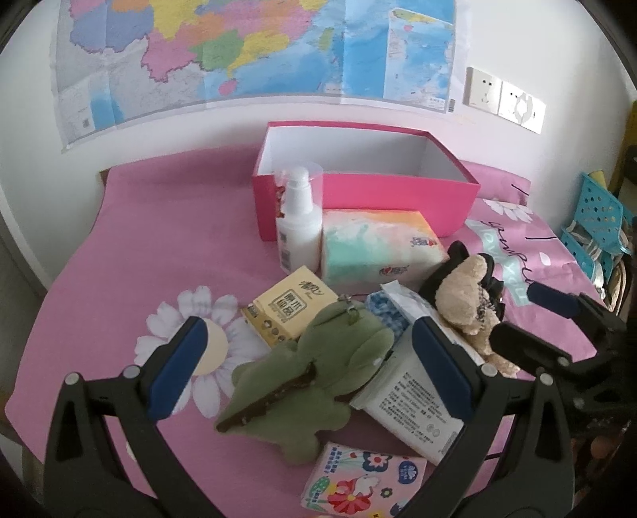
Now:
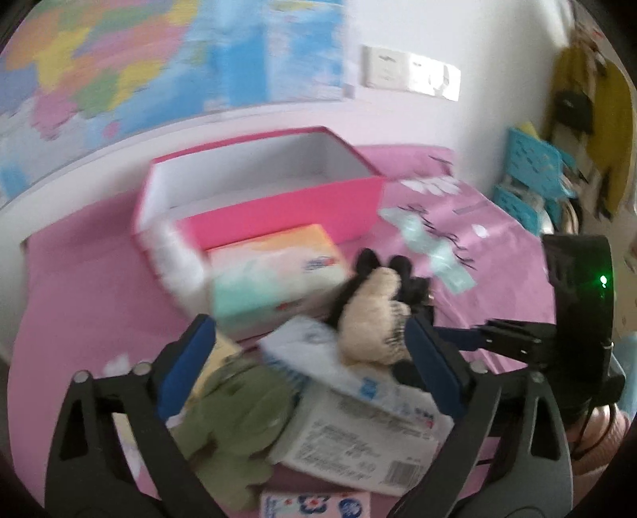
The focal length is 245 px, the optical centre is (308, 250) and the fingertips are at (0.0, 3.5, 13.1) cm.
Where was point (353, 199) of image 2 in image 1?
[453, 199]
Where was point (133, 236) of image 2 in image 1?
[252, 178]
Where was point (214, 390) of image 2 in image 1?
[328, 321]
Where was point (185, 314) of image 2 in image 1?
[289, 261]
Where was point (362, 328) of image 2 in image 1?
[458, 296]
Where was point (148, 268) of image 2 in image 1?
[252, 214]
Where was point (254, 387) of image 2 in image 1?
[369, 324]
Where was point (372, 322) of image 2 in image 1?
[466, 294]
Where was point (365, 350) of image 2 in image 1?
[458, 316]
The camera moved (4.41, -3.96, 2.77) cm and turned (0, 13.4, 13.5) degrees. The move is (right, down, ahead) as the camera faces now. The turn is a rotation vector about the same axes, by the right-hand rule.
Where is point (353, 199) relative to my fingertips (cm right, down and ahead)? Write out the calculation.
In image 1: (453, 199)
Lens distortion: too large to triangulate
Estimated depth ≈ 26.8 cm
Right of the camera = (x − centre x) × depth / focal length = (353 − 308) × 26.8 / 245 = 4.9 cm
Down from the camera = (y − centre y) × depth / focal length = (199 − 250) × 26.8 / 245 = -5.6 cm
From the fingertips = (right, down, depth) − fingertips = (4.9, -5.6, 26.8) − (0.0, 3.5, 13.1) = (4.9, -9.1, 13.7) cm
Between the fingers? no
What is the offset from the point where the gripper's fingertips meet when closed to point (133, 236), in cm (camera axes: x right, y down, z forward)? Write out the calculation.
In image 1: (252, 178)
Lens distortion: noticeable, but triangulation still works here
Without the rotation = (252, 178) rotated by (0, -13.4, -13.5) degrees = (170, 195)
Shift in y = 195 − 236 = -41 px
Pixels from centre = 195 − 250 = -55 px
Depth = (focal length × move down − pixels from centre × move ahead) / shift = (245 × (-3.96) − (-55) × 2.77) / (-41) = (-970.2 − (-152.35)) / (-41) = -817.85 / (-41) = 19.9 cm
Right of the camera ≈ -17.5 cm
Down from the camera ≈ -1.4 cm
From the fingertips = (right, down, depth) − fingertips = (-17.5, -1.4, 19.9) − (0.0, 3.5, 13.1) = (-17.5, -4.9, 6.8) cm
Between the fingers? no
